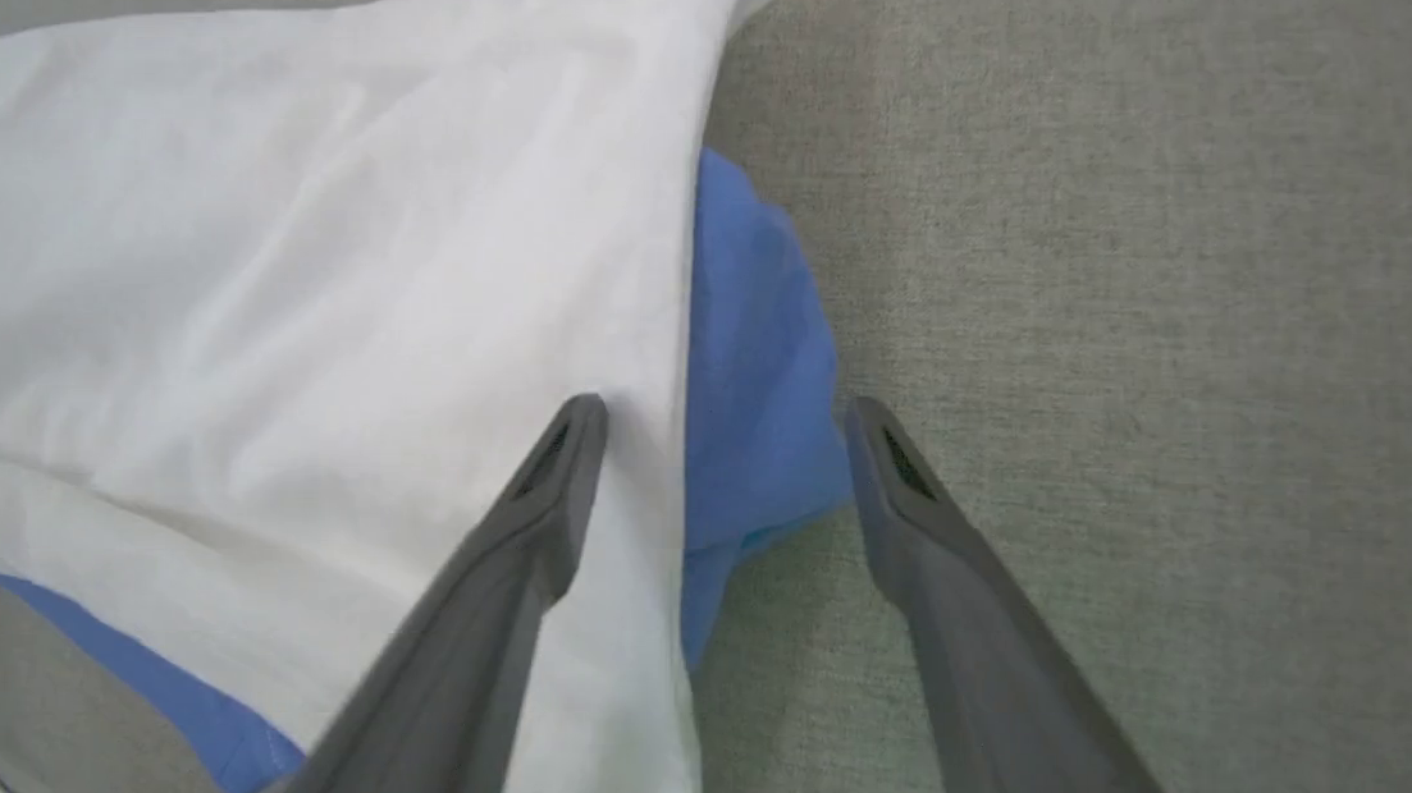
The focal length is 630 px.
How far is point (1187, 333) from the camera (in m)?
0.123
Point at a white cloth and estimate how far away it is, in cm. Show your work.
Position in the image: (304, 239)
Opposite edges: (281, 729), (358, 7)
Size in pixels = sqrt((358 - 281)**2 + (729 - 7)**2) = 726 px
Physical size ~ 19.4 cm
Distance from the camera = focal length * physical size / size in pixels = 630 * 19.4 / 726 = 16.8 cm
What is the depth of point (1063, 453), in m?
0.124
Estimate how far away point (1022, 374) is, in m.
0.129
